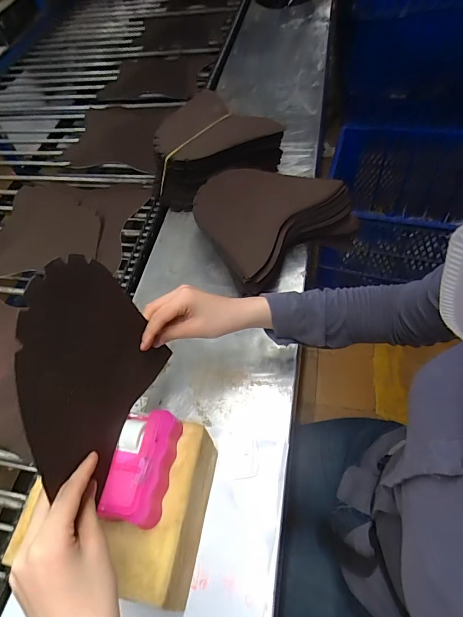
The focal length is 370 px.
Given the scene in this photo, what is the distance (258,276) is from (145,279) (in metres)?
0.228

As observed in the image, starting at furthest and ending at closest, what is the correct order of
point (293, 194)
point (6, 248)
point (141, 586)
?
point (6, 248) → point (293, 194) → point (141, 586)

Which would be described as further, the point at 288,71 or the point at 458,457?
the point at 288,71

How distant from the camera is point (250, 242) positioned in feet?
2.159

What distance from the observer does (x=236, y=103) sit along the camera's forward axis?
0.984m

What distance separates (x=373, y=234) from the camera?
124.5 cm

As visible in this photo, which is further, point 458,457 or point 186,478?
point 186,478

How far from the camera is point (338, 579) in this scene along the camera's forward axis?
52.6 cm

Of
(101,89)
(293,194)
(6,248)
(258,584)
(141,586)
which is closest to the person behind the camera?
(141,586)

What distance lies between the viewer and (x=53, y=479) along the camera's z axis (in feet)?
0.937

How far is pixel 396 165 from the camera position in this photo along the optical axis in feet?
4.955

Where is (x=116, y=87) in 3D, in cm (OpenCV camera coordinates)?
(-37.9, -72.7, 122.3)

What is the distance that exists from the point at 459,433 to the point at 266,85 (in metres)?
1.054

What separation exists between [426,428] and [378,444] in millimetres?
252

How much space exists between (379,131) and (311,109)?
0.650 metres

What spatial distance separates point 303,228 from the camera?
64.7cm

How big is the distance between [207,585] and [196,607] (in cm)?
2.3

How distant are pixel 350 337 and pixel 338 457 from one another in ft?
0.720

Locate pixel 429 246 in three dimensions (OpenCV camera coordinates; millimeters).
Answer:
(636, -198, 1195)

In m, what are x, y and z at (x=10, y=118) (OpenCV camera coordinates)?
(-0.681, -0.585, 1.149)

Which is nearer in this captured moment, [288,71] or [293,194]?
[293,194]

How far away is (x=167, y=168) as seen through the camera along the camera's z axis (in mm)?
726

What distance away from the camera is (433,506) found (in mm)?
255
